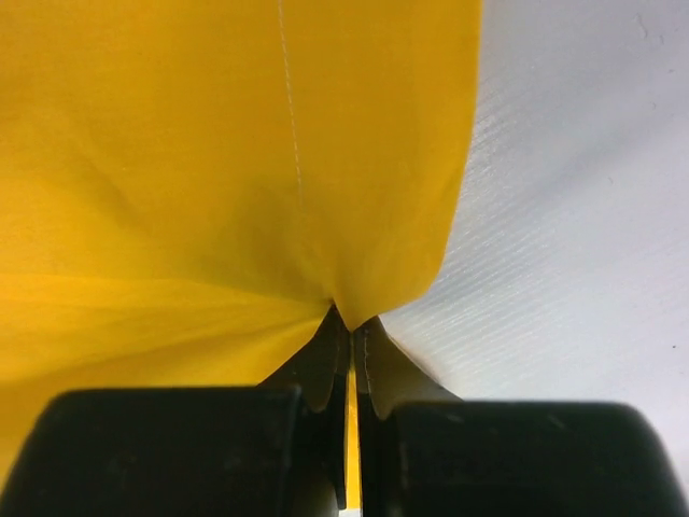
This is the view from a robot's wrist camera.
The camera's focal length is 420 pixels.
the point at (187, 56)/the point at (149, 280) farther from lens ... The point at (149, 280)
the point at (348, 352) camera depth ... 10.0 centimetres
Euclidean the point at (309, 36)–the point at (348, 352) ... 7.3 centimetres
